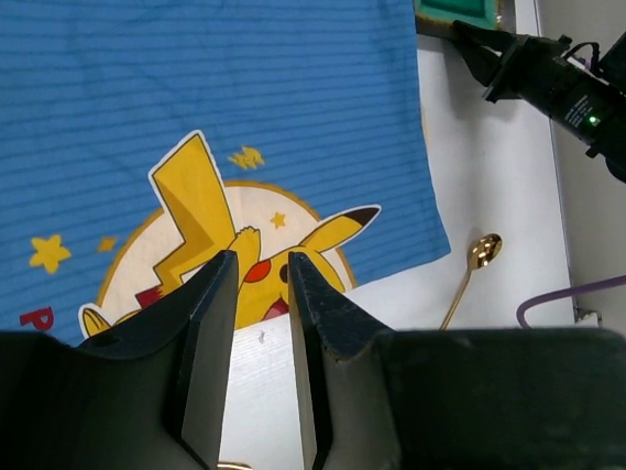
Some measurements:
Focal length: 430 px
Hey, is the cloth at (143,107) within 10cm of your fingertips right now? no
